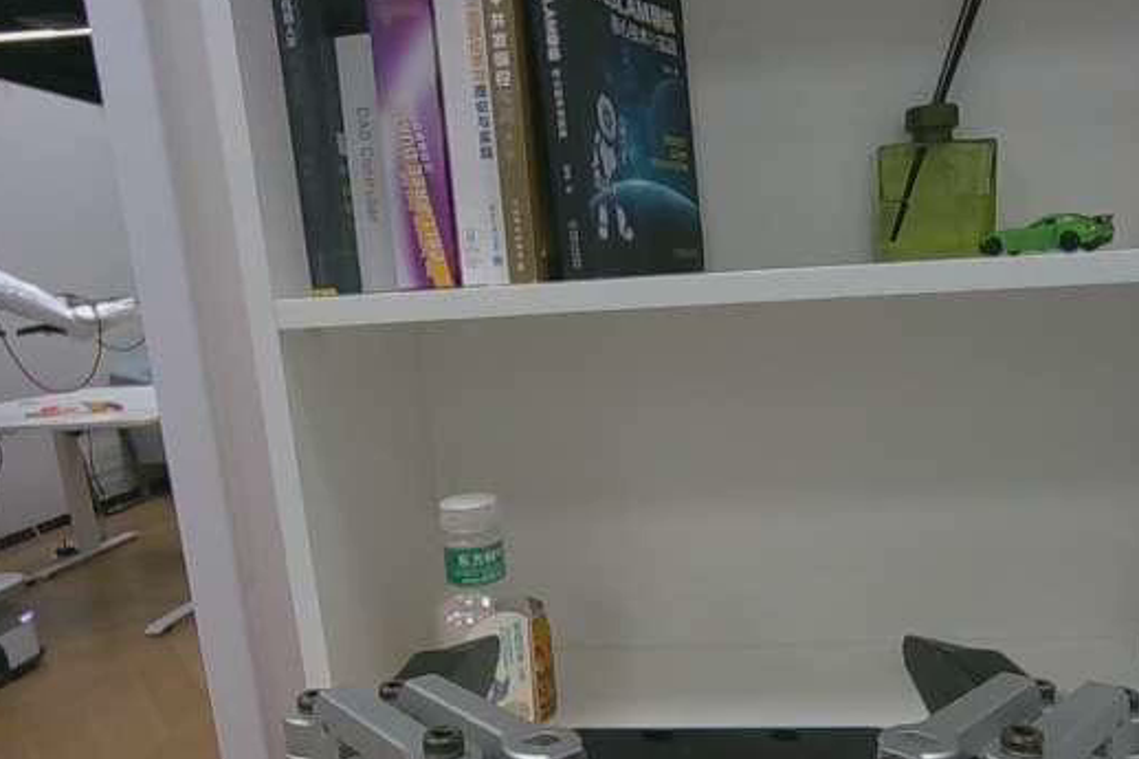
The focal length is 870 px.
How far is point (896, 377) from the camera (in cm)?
71.0
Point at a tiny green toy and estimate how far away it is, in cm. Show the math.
Pixel: (1058, 232)
Opposite edges: (987, 236), (1113, 231)
Span in pixels = sqrt((1113 - 987)^2 + (236 - 231)^2) = 126 px
Physical span ≈ 7.4 cm
Depth = focal length * physical span / span in pixels = 870 * 7.4 / 126 = 51.1 cm
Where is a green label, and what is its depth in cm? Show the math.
Pixel: (482, 564)
Opposite edges: (448, 569), (504, 562)
Span in pixels = sqrt((504 - 448)^2 + (569 - 562)^2) = 56 px
Physical span ≈ 3.6 cm
Depth = focal length * physical span / span in pixels = 870 * 3.6 / 56 = 55.9 cm
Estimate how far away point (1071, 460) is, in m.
0.712
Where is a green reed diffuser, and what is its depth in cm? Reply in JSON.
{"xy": [935, 177], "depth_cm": 63.9}
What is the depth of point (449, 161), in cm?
54.1
